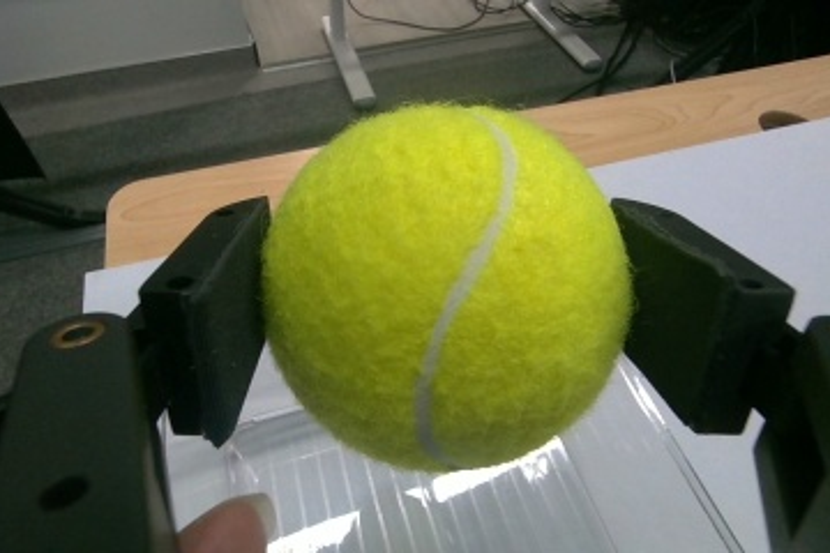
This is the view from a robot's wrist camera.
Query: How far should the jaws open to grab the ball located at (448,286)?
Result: 0.068 meters
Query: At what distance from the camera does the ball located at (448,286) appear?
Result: 0.077 meters
